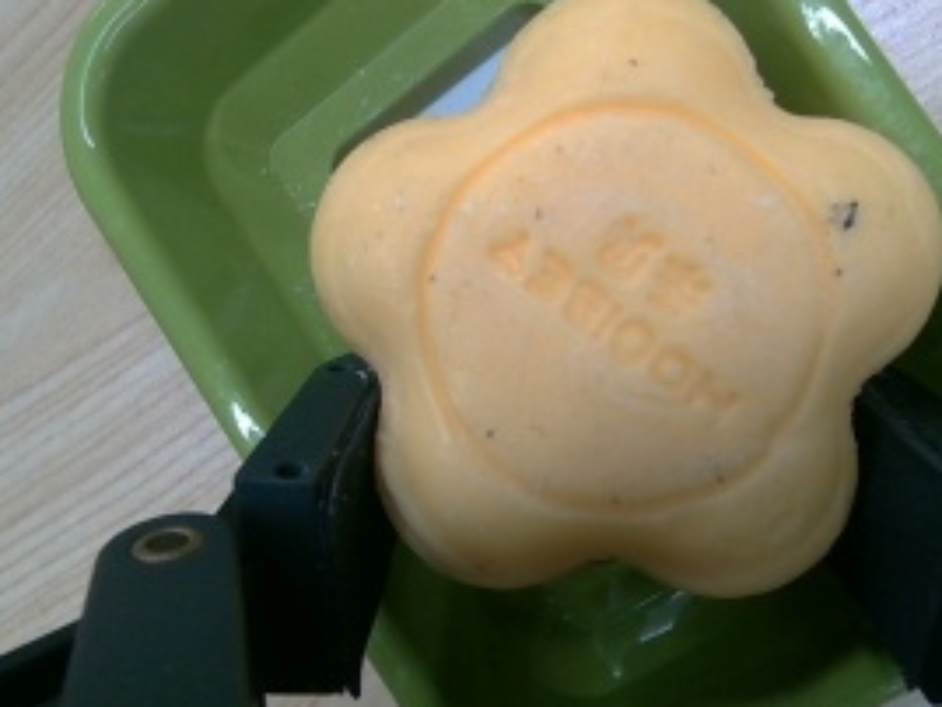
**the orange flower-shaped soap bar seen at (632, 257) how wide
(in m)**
Approx. 0.056 meters

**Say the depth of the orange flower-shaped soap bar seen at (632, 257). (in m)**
Approx. 0.063 meters

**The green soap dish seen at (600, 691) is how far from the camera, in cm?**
Approx. 11.4 centimeters

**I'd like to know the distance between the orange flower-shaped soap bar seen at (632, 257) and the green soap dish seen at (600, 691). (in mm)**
Approx. 76 millimeters

